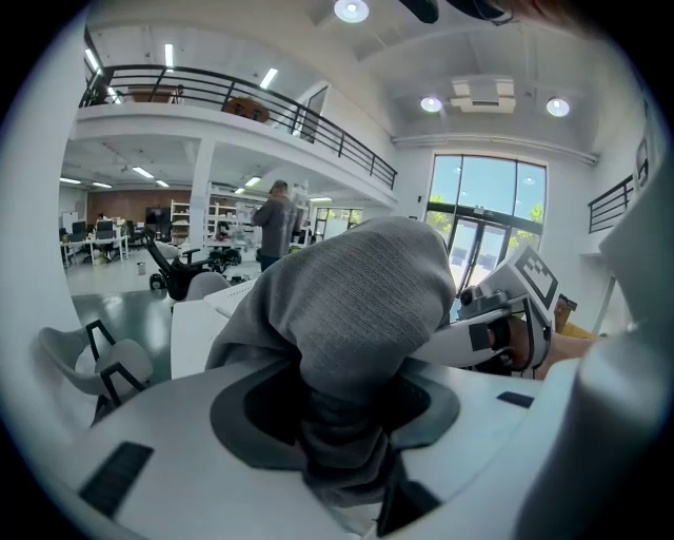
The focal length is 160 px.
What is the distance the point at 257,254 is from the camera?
122.47 inches

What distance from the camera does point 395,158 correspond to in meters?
4.910

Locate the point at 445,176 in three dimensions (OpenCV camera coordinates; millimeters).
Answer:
(3609, -3135, 4139)

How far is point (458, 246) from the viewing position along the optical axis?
4171mm

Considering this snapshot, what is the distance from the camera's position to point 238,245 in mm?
2600

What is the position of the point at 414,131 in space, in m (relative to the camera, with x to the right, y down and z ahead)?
(2.647, -4.743, 3.988)

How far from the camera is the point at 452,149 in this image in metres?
3.616

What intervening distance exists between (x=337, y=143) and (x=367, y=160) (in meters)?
1.271

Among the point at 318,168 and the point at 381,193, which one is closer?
the point at 318,168

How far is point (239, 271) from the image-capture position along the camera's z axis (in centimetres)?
304.3

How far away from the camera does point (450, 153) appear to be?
3.837 m

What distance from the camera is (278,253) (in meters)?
1.734

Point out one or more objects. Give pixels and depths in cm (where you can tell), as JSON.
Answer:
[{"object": "person", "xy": [277, 222], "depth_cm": 161.2}, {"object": "grey garment", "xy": [360, 300]}]

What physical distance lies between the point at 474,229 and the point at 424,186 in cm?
208.2

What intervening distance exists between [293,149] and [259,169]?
1.666m

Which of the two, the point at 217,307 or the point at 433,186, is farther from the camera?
the point at 433,186

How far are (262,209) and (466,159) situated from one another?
19.838 ft
